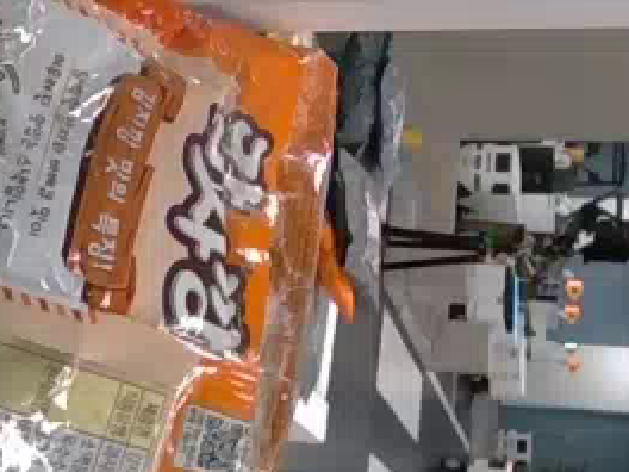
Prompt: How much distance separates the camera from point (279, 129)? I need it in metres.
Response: ~0.219 m.

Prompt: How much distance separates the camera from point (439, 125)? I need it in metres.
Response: ~2.376 m.

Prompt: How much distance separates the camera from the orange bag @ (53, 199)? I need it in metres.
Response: ~0.189 m.

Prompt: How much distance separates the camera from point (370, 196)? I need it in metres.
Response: ~1.503 m.

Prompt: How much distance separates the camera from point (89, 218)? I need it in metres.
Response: ~0.192 m.

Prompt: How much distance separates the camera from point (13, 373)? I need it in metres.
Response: ~0.184 m.

